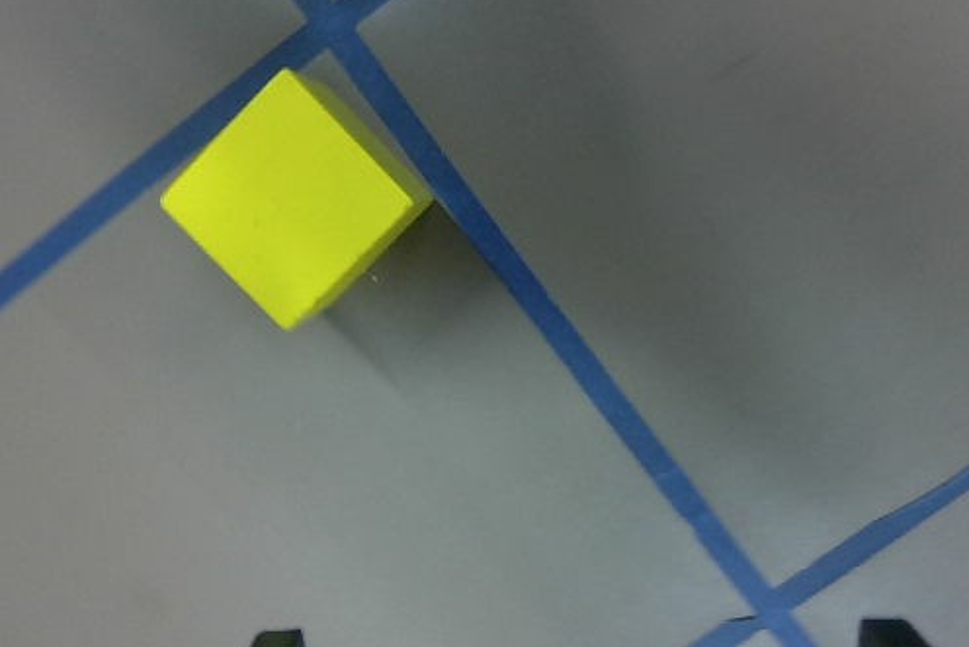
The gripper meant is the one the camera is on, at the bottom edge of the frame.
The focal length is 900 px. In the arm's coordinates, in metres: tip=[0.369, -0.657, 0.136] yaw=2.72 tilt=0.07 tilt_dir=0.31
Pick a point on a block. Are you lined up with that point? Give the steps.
Block: at (294, 198)
Going straight down, the gripper lands at: (565, 430)
Error right in the picture ≈ -0.070 m
Error up in the picture ≈ 0.077 m
Picture right, in the arm's axes = (cos(yaw), sin(yaw)) = (cos(2.72), sin(2.72)) = (-0.912, 0.409)
Picture up, in the arm's axes = (-sin(yaw), cos(yaw)) = (-0.409, -0.912)
Move = error right × picture right + error up × picture up = -0.070 × (-0.912, 0.409) + 0.077 × (-0.409, -0.912) = (0.032, -0.099) m
Target = tip + move = (0.369, -0.657) + (0.032, -0.099) = (0.401, -0.756) m
Distance to move = √(0.032² + (-0.099)²) = 0.104 m
Lined up (within 0.02 m)? 0.104 ≥ 0.02, so no
